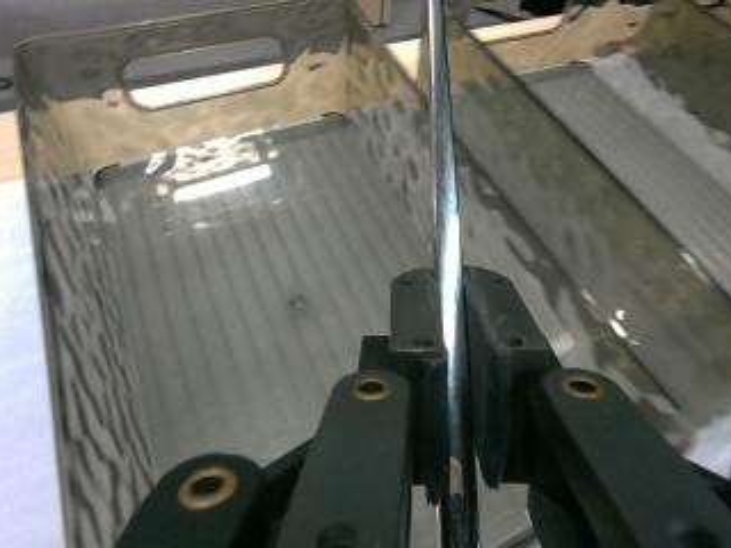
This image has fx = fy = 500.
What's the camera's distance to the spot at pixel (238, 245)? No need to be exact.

The camera is 257 mm from the spot at pixel (238, 245).

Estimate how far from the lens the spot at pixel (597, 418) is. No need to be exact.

Looks like 62 mm.

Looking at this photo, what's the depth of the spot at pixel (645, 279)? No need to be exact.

The depth is 186 mm.

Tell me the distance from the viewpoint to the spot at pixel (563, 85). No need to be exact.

Estimated at 352 mm.

